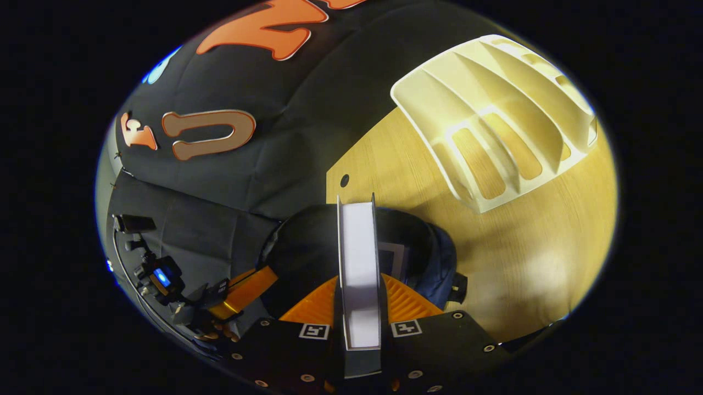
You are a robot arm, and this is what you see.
<question>Please tell me the depth of the point at 229,125 as seen from the camera. No need to be exact.</question>
<answer>Roughly 14 in.</answer>
<question>Hey, which is nearer the camera, the point at 263,105 or the point at 500,237?</question>
<answer>The point at 500,237.</answer>
<question>Tell me if the point at 487,123 is farther away than the point at 291,150.</question>
<answer>No.</answer>
<question>Is the point at 429,233 less than 7.3 in out from the lens?</question>
<answer>No.</answer>
<question>Work out how far the point at 247,102 is from the point at 291,150. No need to be exact.</question>
<answer>Roughly 10 in.</answer>
<question>depth of the point at 247,102
No need to be exact.</question>
<answer>Roughly 13 in.</answer>
<question>Say how far the point at 429,233 is from the point at 487,123. No need to be exact.</question>
<answer>Roughly 11 in.</answer>
<question>I need the actual distance from the point at 229,125 to the point at 500,237, not the on-screen one. No need to be exact.</question>
<answer>Roughly 26 in.</answer>
